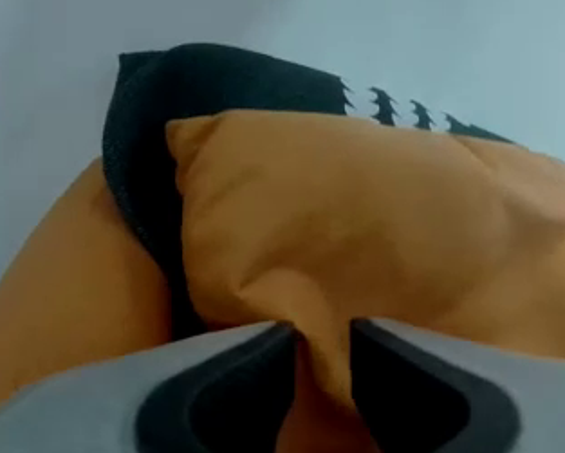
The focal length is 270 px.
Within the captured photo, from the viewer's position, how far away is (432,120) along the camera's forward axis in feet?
0.996

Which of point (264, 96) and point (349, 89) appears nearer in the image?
point (264, 96)

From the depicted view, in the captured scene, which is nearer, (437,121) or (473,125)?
(437,121)

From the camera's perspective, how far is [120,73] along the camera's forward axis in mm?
196

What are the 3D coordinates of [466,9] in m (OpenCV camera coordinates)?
(0.261, -0.316, 0.265)

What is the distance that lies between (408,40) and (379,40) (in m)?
0.047

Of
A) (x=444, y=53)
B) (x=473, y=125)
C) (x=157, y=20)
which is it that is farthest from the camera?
(x=473, y=125)

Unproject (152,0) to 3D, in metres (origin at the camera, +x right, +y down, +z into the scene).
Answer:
(-0.133, -0.208, 0.201)

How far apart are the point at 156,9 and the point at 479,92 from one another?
1.574 feet

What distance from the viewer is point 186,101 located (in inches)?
7.89

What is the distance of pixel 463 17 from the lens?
0.890 ft

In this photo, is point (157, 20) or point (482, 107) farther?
point (482, 107)

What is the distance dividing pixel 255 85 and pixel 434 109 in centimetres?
28.6

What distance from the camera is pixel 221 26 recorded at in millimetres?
231

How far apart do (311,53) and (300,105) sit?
8.7 centimetres

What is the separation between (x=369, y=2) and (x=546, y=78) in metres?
0.488

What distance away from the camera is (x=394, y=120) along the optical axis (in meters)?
0.278

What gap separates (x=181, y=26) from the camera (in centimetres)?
22.1

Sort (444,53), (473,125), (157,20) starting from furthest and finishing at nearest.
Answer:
(473,125) > (444,53) > (157,20)

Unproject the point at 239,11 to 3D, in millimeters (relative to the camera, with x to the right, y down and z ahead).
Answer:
(-51, -213, 226)

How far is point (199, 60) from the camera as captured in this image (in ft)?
0.676

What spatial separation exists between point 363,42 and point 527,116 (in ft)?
1.489

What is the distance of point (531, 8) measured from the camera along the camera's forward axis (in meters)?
0.271
